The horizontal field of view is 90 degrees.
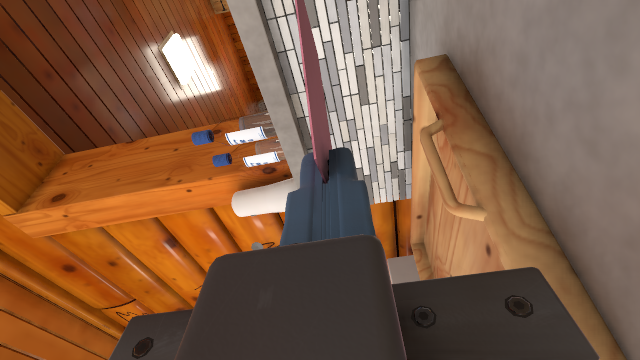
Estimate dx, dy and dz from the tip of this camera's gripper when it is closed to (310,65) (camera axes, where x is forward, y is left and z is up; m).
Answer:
(0.000, 0.010, 0.053)

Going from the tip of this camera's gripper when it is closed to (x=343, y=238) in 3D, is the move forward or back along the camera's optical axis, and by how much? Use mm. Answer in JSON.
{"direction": "back", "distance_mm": 102}

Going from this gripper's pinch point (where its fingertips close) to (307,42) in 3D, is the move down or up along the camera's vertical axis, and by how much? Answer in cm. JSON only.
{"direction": "up", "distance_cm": 6.7}

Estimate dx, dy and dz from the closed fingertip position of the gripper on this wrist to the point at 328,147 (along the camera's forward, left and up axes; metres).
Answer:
(0.017, 0.001, 0.015)

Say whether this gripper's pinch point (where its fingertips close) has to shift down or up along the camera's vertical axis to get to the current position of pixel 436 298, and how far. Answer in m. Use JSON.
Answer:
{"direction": "down", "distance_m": 0.027}

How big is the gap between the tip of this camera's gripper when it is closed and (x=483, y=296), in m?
0.101

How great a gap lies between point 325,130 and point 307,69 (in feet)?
0.139

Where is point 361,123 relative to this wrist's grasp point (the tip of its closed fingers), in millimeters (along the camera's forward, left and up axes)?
(449, -72, 103)

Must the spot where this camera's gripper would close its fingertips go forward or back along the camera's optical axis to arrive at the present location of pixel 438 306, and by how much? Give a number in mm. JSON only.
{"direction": "back", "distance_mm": 93}

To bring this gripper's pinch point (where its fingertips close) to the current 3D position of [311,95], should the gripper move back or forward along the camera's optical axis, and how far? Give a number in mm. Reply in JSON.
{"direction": "back", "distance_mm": 22}

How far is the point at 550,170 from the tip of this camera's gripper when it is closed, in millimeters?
140

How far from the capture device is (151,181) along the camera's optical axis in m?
0.902

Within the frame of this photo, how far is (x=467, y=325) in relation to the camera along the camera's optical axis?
0.061m

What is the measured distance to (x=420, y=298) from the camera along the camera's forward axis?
6.7cm

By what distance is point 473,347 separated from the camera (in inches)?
2.26

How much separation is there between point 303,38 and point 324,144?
0.049m

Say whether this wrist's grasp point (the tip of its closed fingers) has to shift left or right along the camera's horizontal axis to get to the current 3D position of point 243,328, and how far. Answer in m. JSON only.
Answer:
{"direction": "left", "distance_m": 0.016}

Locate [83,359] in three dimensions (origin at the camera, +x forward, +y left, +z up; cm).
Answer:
(134.2, 97.9, -74.3)

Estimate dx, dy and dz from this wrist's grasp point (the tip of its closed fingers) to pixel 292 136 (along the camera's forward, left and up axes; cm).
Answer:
(44.2, 5.6, 7.8)

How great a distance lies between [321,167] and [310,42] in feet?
0.314
